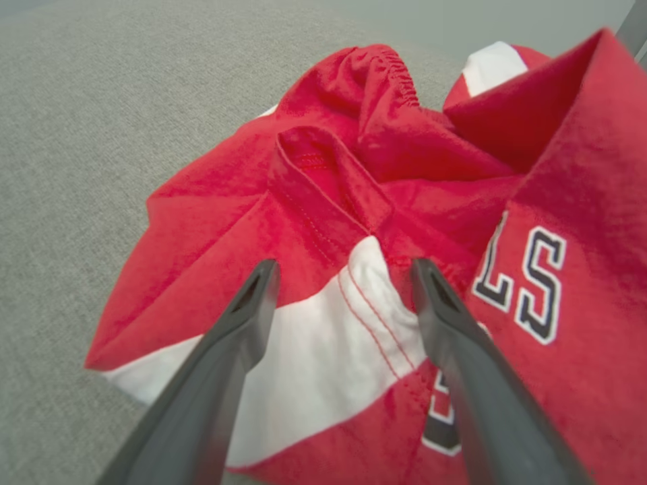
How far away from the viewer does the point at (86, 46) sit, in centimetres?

25.9 centimetres

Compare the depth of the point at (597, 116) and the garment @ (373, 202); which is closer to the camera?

The point at (597, 116)

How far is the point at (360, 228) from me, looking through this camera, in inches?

4.3 inches

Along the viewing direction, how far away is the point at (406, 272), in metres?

0.110 metres

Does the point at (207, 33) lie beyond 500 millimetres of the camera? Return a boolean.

False

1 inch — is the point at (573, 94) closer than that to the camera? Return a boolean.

False

